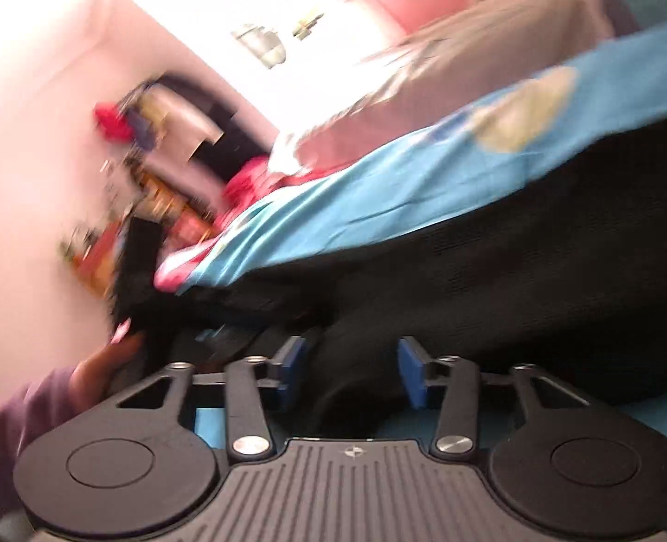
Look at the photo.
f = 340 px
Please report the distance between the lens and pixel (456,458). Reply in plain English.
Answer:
The distance from the camera to pixel (456,458) is 5.4 centimetres.
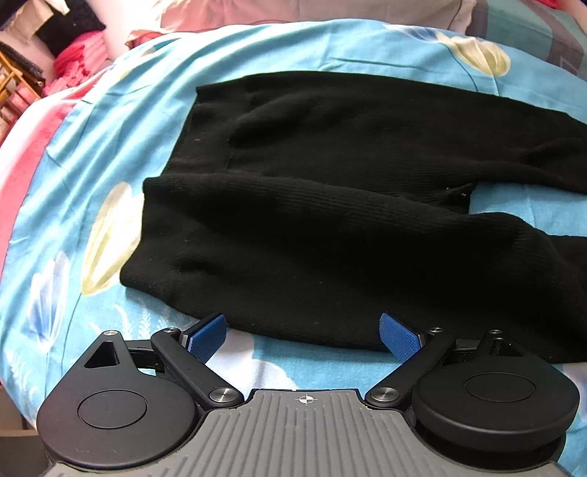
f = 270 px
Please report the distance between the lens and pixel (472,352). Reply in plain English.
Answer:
The distance from the camera to pixel (472,352) is 8.2 centimetres.
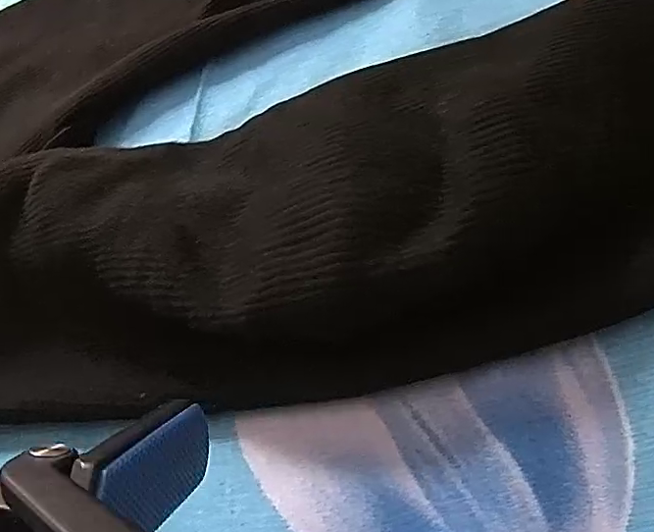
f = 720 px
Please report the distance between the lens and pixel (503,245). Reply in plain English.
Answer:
The distance from the camera to pixel (503,245) is 18.1 centimetres.
